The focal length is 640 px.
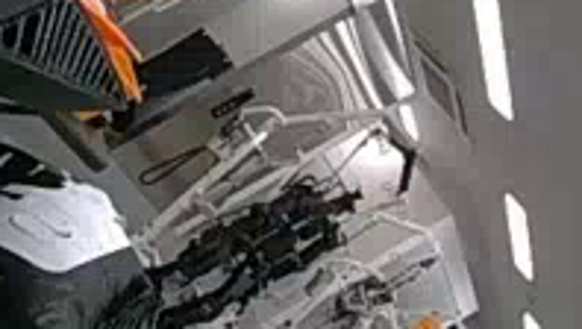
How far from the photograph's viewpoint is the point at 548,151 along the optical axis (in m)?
4.418

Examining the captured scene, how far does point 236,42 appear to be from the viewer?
5.376 metres

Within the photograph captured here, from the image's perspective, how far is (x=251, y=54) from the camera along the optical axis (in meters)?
5.335

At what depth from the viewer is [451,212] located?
23.807ft

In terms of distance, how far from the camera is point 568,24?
132.66 inches

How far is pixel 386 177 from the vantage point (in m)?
6.007

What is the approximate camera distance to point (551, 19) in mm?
3491

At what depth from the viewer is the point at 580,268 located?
493.5cm

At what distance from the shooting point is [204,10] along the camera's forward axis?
5.368m
